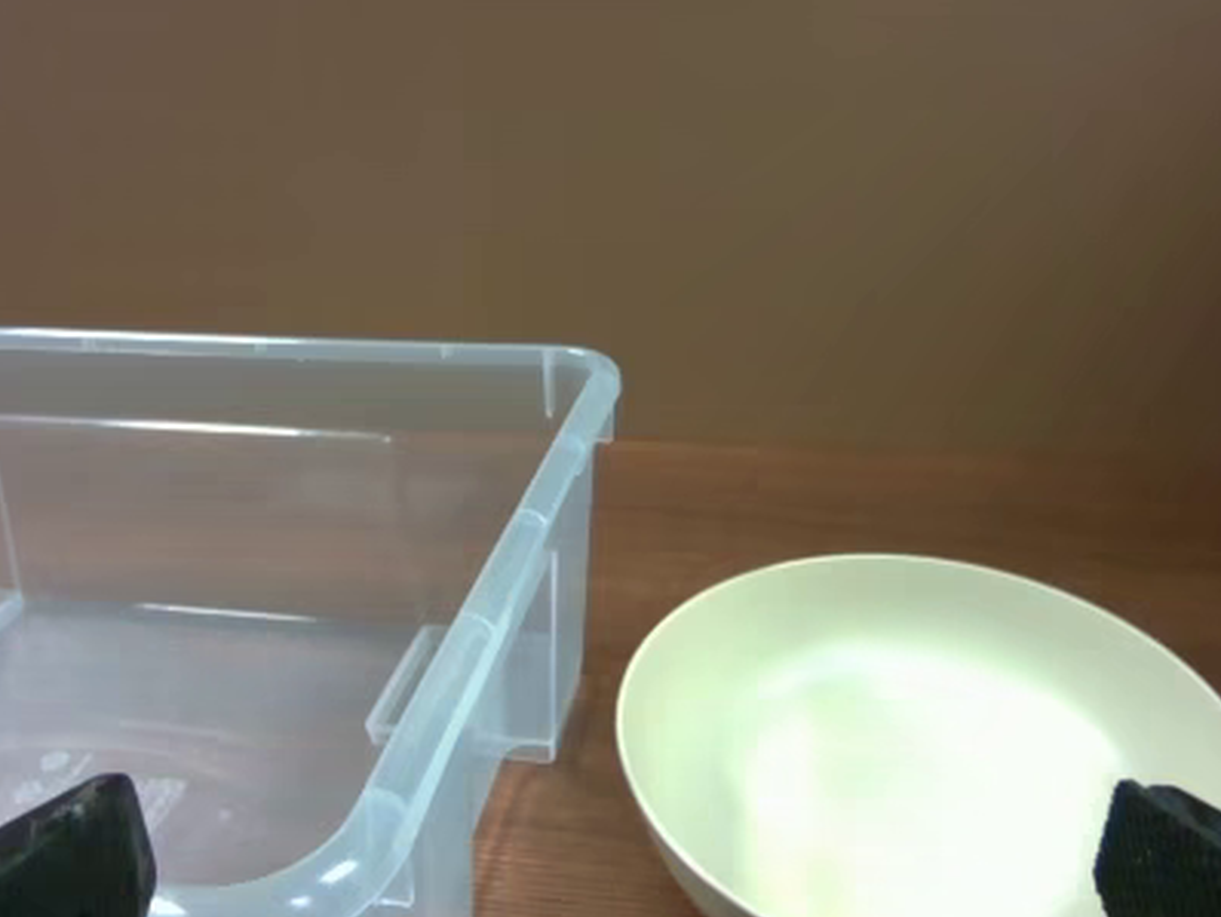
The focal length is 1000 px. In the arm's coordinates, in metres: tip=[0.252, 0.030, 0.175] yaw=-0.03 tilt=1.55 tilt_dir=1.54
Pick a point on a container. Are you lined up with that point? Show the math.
Container: pixel (173, 559)
Where the gripper would land, going straight down: below the picture
Error right in the picture ≈ -0.223 m
Error up in the picture ≈ 0.316 m
Picture right, in the arm's axes = (cos(yaw), sin(yaw)) = (cos(-0.03), sin(-0.03)) = (1.000, -0.030)
Picture up, in the arm's axes = (-sin(yaw), cos(yaw)) = (0.030, 1.000)
Move = error right * picture right + error up * picture up = -0.223 * (1.000, -0.030) + 0.316 * (0.030, 1.000) = (-0.214, 0.323) m
New position = tip + move = (0.252, 0.030) + (-0.214, 0.323) = (0.038, 0.353) m
Distance to move = sqrt((-0.214)^2 + 0.323^2) = 0.387 m
Lined up (within 0.02 m)? 0.387 >= 0.02, so no
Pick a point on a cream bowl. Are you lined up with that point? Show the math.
Cream bowl: pixel (894, 713)
Where the gripper would land, going straight down: below the picture
Error right in the picture ≈ 0.092 m
Error up in the picture ≈ 0.243 m
Picture right, in the arm's axes = (cos(yaw), sin(yaw)) = (cos(-0.03), sin(-0.03)) = (1.000, -0.030)
Picture up, in the arm's axes = (-sin(yaw), cos(yaw)) = (0.030, 1.000)
Move = error right * picture right + error up * picture up = 0.092 * (1.000, -0.030) + 0.243 * (0.030, 1.000) = (0.099, 0.240) m
New position = tip + move = (0.252, 0.030) + (0.099, 0.240) = (0.351, 0.270) m
Distance to move = sqrt(0.099^2 + 0.240^2) = 0.260 m
Lined up (within 0.02 m)? 0.260 >= 0.02, so no
